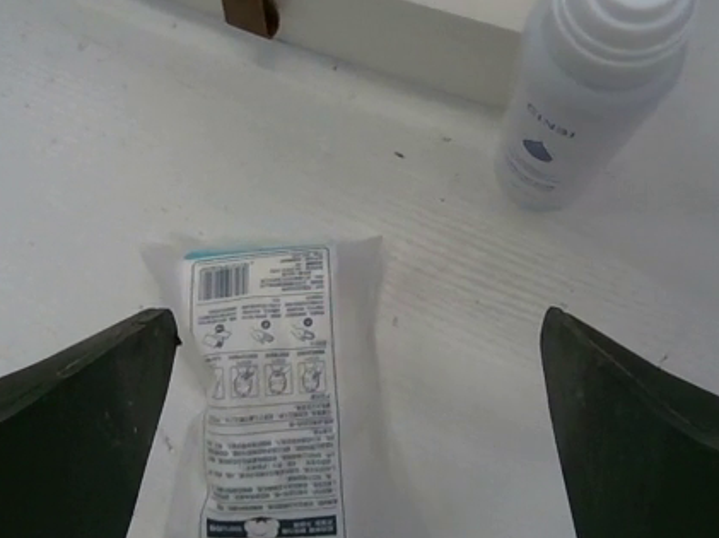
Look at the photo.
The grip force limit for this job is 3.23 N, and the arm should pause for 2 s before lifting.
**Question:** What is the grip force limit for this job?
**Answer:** The grip force limit is 3.23 N.

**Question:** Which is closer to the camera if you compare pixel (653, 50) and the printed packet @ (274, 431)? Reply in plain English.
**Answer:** Pixel (653, 50) is the nearer one.

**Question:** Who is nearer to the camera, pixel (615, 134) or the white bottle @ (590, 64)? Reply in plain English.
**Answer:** The closer one is the white bottle @ (590, 64).

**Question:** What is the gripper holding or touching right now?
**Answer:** Nothing, as far as can be seen

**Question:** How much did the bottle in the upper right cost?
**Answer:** The photo can't show what the bottle cost, so I can't tell.

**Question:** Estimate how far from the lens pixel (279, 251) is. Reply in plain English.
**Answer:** Close to 0.260 m.

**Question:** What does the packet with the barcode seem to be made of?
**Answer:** It seems to be made of thin, flexible plastic.

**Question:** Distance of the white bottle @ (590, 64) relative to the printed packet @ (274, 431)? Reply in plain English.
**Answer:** Approximately 0.163 m.

